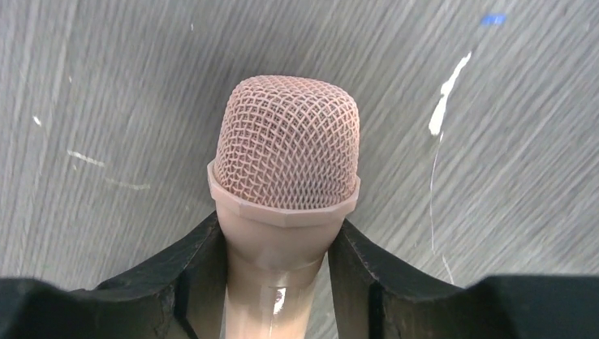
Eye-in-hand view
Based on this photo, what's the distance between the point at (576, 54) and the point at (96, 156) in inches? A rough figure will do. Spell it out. Seven inches
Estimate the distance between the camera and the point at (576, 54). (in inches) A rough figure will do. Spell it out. Five inches
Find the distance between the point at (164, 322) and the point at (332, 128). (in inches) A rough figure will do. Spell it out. Three inches
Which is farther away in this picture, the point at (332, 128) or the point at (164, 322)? The point at (332, 128)
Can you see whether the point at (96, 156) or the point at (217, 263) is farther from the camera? The point at (96, 156)
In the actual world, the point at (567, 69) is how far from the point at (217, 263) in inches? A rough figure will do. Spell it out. Five inches
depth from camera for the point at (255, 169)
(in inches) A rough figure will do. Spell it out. Four inches
